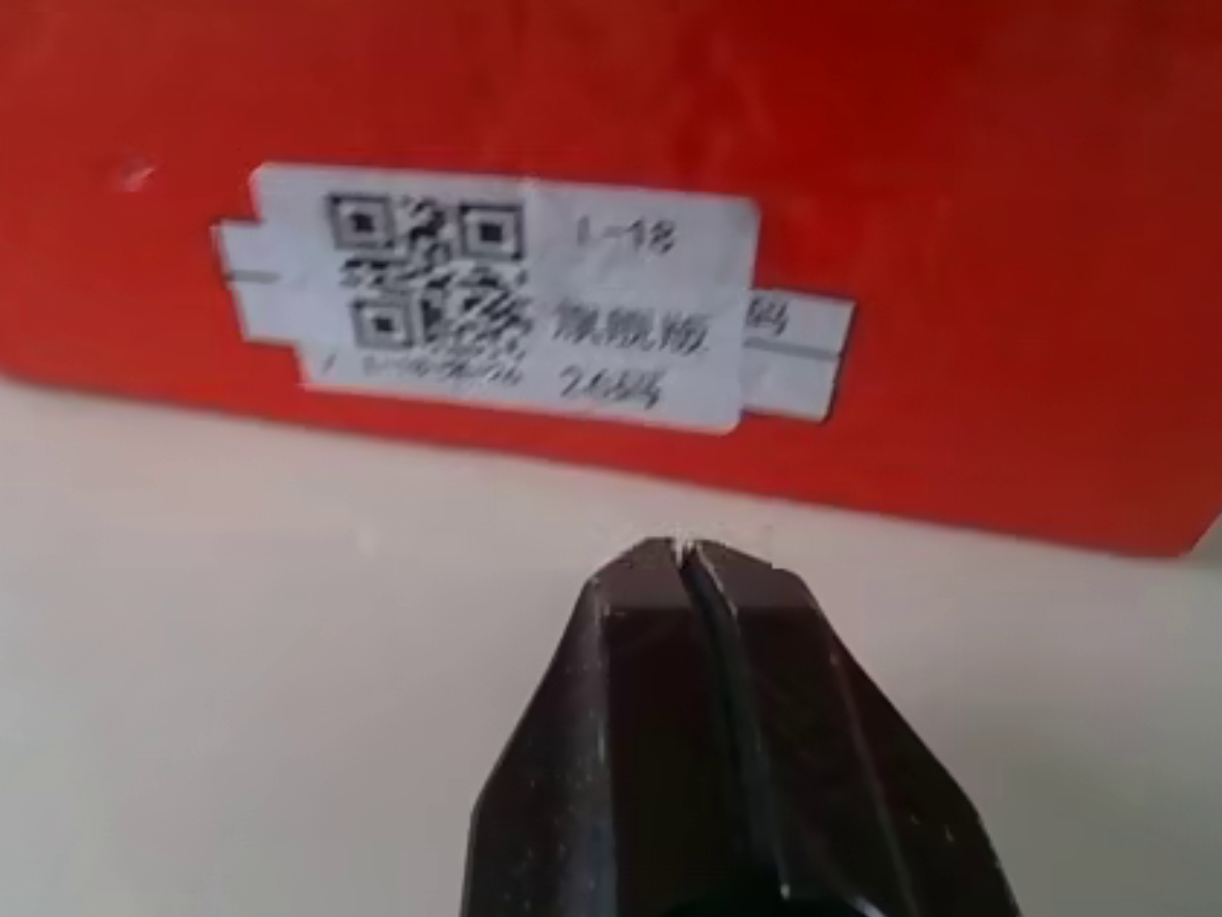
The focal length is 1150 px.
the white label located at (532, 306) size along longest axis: 70 millimeters.
